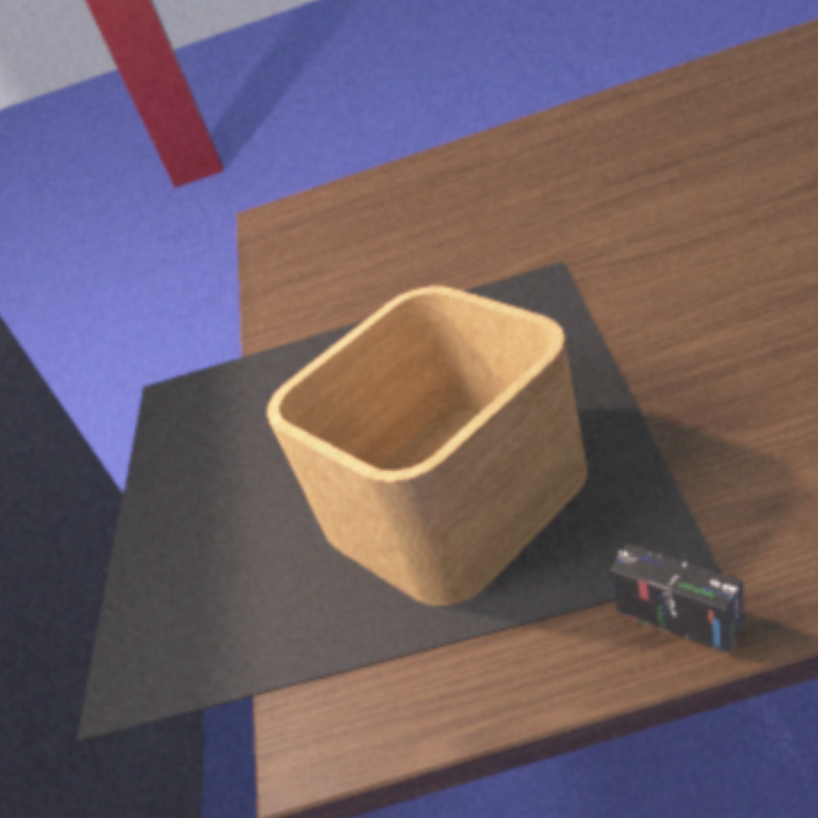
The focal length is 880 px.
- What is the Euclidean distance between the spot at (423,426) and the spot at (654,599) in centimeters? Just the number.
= 26
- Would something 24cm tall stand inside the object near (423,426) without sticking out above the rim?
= nope
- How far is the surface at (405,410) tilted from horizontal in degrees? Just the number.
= 90
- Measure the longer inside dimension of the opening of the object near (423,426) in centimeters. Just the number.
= 15
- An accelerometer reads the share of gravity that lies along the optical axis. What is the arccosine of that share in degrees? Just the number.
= 53
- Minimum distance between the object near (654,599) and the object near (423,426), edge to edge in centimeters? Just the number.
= 8
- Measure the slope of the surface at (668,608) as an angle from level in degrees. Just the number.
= 90
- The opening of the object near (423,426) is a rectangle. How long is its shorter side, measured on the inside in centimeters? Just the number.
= 14
